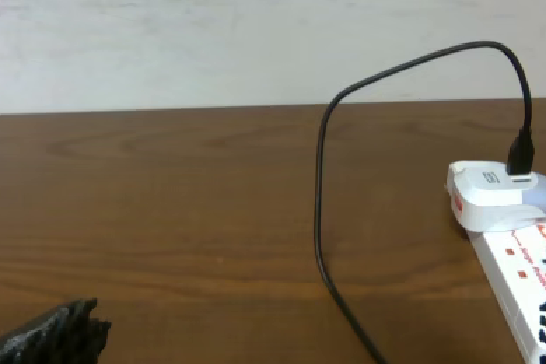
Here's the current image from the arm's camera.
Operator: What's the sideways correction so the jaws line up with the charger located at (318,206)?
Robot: 0.5 cm to the right.
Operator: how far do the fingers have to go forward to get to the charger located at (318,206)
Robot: 28.6 cm.
